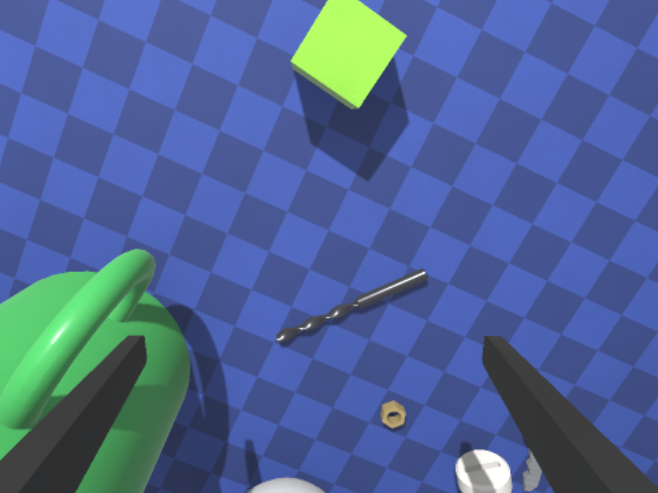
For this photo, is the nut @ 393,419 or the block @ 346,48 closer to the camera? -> the block
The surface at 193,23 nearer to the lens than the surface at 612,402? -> yes
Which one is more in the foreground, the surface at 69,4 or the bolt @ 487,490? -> the surface at 69,4
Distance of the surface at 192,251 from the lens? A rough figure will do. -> ~19 centimetres
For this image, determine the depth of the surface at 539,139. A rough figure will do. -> ~18 centimetres
